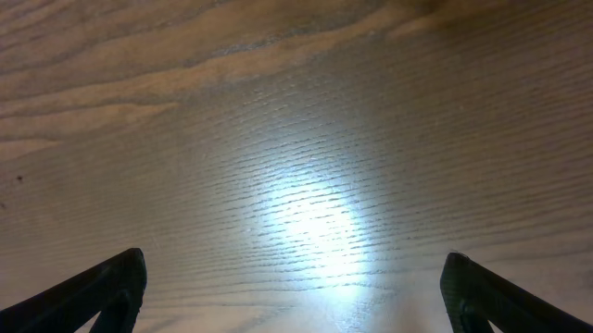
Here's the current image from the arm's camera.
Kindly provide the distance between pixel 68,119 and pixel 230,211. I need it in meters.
0.136 m.
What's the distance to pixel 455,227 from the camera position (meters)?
0.202 m.
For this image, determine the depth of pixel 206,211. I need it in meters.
0.228 m.
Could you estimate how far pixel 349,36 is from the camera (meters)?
0.170 m.
